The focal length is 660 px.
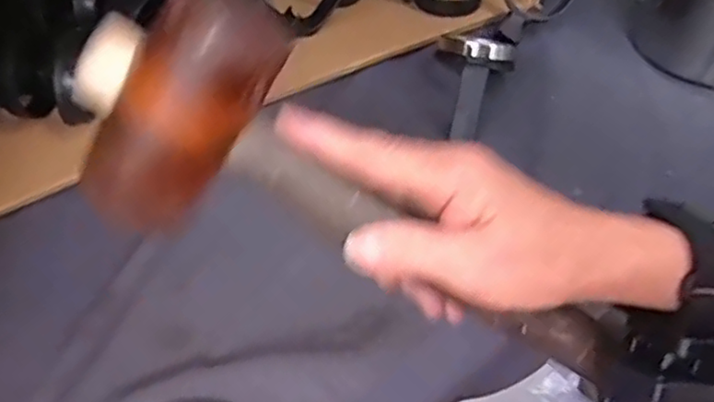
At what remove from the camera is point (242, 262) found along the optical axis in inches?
17.39

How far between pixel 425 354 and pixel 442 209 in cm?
15.0

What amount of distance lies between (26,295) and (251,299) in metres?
0.153

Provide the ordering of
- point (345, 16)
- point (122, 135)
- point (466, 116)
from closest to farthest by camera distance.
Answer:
1. point (122, 135)
2. point (466, 116)
3. point (345, 16)

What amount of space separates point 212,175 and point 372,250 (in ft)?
0.245

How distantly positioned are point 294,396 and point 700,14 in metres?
0.517

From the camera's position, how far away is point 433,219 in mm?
283

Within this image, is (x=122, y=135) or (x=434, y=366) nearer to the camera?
(x=122, y=135)

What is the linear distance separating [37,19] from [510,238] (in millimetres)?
496

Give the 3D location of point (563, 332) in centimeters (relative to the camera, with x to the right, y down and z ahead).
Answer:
(9.5, 6.1, 31.8)

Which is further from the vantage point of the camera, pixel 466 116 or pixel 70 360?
pixel 466 116

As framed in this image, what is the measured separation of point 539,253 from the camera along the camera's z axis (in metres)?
0.272

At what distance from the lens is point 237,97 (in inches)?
10.23

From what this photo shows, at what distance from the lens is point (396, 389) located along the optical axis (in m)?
0.399

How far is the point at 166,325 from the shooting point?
0.423m

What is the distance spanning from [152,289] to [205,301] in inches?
1.44

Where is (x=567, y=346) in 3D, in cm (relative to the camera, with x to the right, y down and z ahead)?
(9.8, 6.8, 32.1)

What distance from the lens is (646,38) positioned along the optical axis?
0.666 m

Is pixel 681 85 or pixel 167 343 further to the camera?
pixel 681 85

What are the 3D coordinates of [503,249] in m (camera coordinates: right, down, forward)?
(0.058, 0.019, 0.271)

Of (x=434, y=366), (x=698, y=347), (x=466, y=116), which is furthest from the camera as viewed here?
(x=466, y=116)

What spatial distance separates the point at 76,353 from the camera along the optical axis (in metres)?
0.404

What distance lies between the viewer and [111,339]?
411 millimetres
